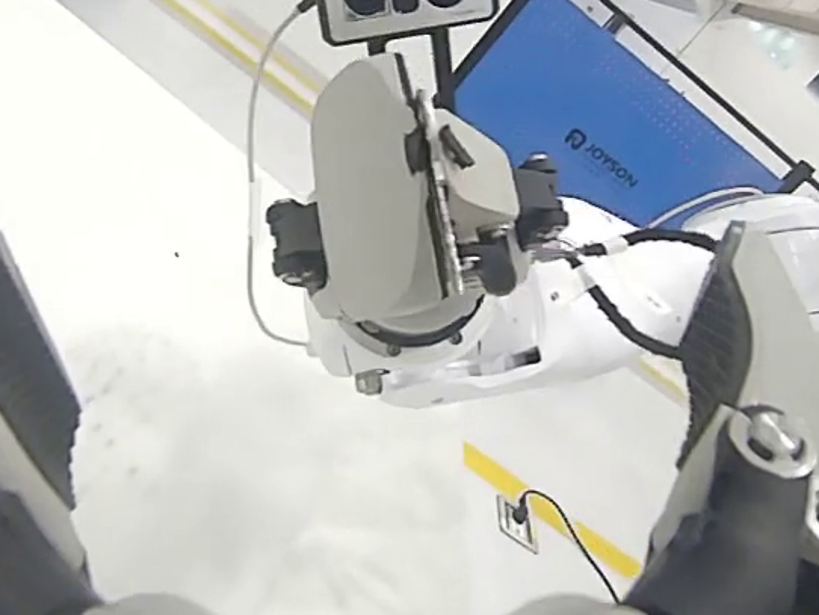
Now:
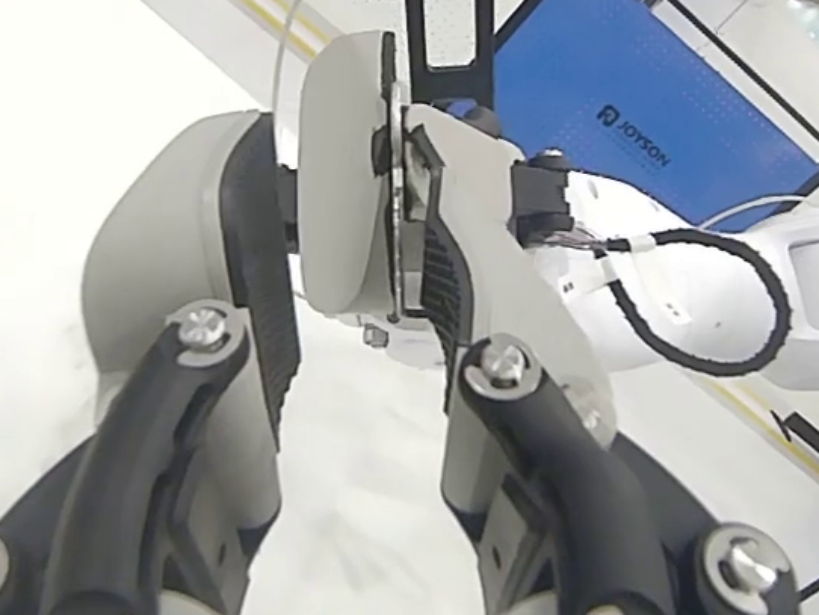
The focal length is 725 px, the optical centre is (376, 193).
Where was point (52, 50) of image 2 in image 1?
[11, 88]
